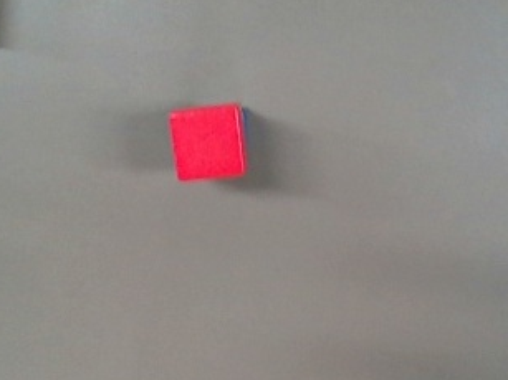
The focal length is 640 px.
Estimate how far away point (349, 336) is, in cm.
59.2
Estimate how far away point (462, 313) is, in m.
0.584
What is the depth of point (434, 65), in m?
0.521
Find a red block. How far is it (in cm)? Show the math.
Location: (207, 142)
Opposite edges: (205, 106), (212, 180)
Apparent span = √((212 - 205)² + (180 - 106)²) = 74 px
True span ≈ 5.2 cm
Depth = focal length × true span / apparent span = 640 × 5.2 / 74 = 45.0 cm
